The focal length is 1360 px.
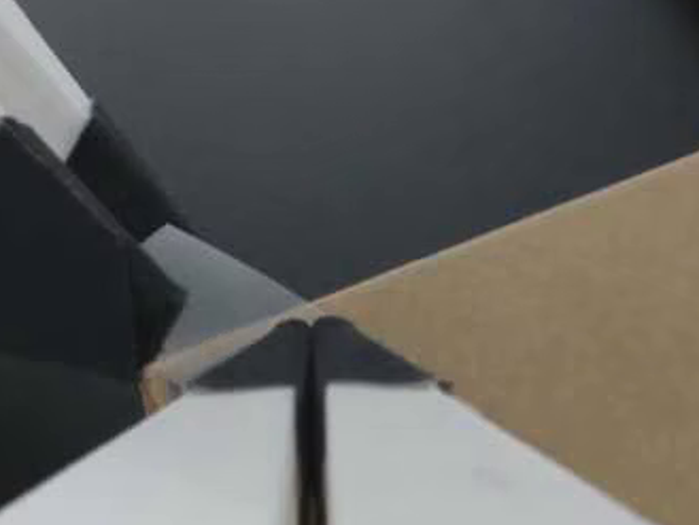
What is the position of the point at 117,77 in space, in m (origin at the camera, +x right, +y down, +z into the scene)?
(-0.054, -0.043, 0.319)

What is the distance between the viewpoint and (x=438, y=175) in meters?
0.316

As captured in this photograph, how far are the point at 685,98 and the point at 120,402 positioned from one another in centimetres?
15.4

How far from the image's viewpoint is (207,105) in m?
0.319

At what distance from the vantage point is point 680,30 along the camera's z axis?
343mm

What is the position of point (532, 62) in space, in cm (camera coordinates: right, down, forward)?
(4.4, -4.8, 33.4)

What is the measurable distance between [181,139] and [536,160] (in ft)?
0.270

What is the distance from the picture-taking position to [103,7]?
12.92 inches

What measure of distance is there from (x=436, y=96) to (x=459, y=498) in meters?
0.255

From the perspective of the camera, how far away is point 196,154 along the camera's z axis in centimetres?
31.2

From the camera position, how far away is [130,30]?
0.326 meters

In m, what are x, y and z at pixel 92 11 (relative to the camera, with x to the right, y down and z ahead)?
(-0.061, -0.060, 0.327)

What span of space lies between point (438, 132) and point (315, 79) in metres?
0.032

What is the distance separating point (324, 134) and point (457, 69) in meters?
0.038

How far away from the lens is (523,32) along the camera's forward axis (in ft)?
1.110

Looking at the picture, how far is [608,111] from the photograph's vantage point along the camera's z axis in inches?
12.95

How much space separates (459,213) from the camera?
0.312 meters
